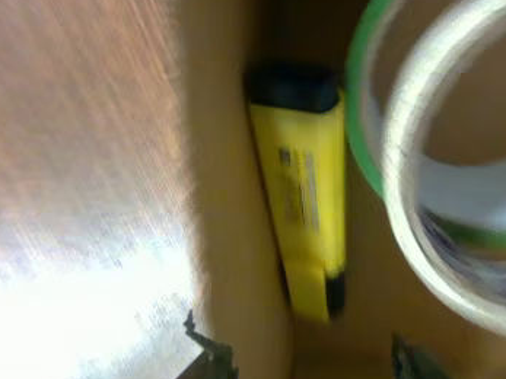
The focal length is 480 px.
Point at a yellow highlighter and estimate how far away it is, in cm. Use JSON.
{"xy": [296, 98], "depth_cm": 13.9}
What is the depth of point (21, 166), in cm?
20.5
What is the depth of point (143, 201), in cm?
20.4
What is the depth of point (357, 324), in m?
0.216
